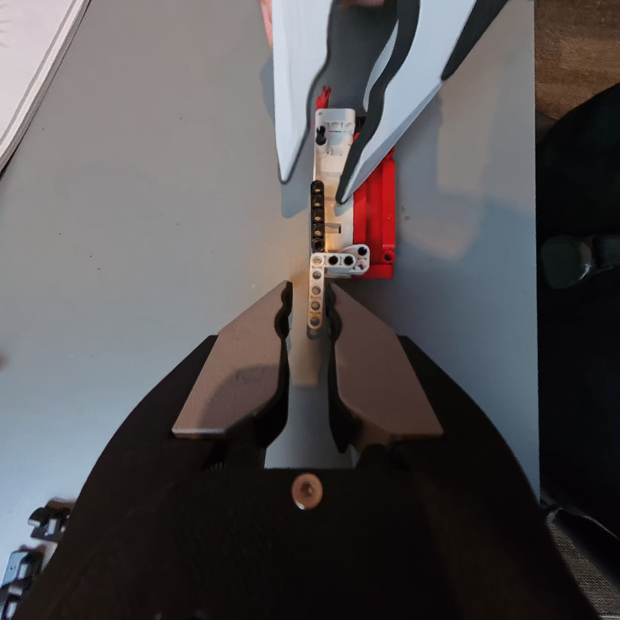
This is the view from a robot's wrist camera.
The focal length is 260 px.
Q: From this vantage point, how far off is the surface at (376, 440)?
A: roughly 6.4 centimetres
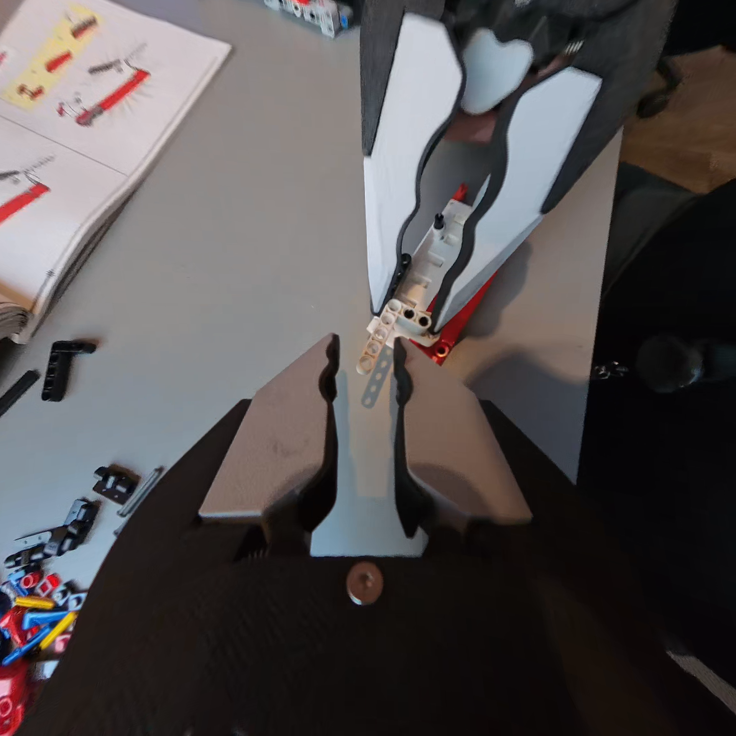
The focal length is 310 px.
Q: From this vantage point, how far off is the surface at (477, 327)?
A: roughly 19.0 centimetres
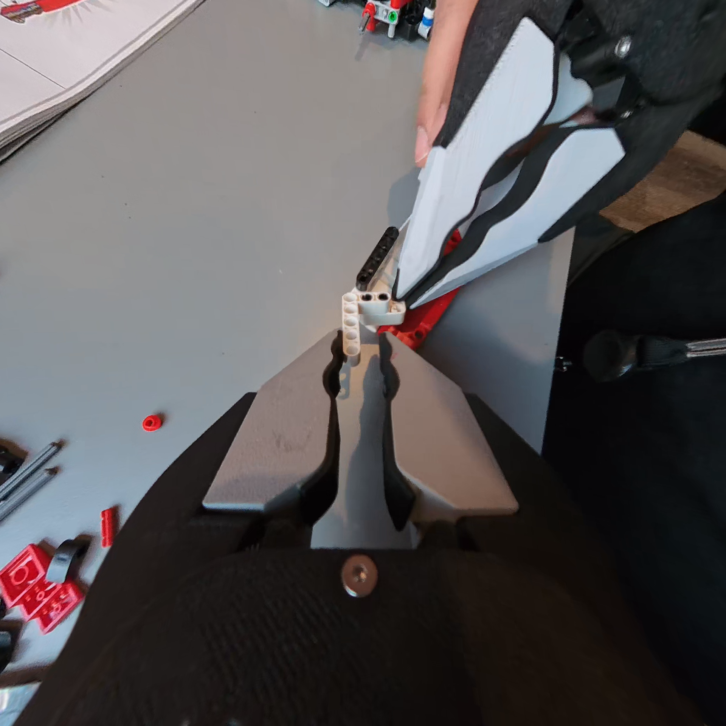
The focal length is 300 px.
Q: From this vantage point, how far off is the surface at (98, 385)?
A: roughly 15.3 centimetres
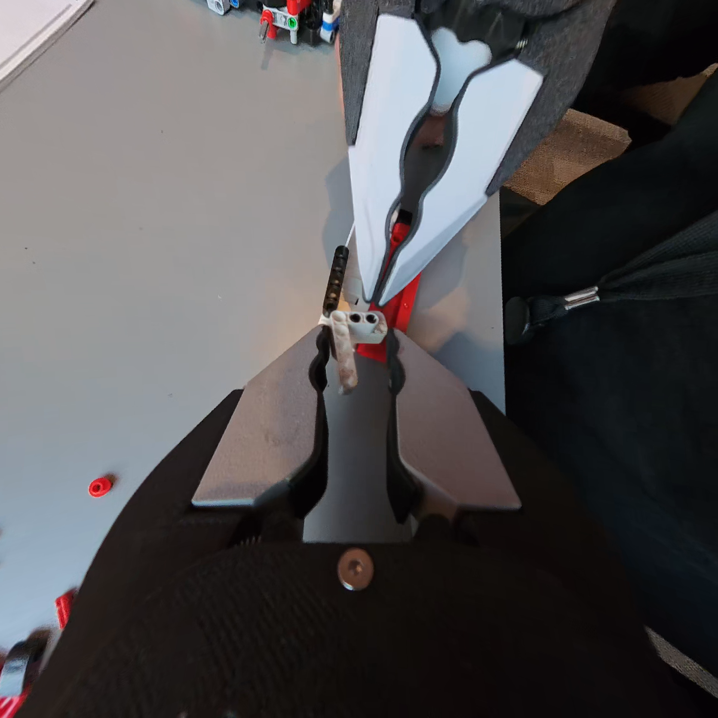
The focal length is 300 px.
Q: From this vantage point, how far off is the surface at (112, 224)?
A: roughly 16.5 centimetres
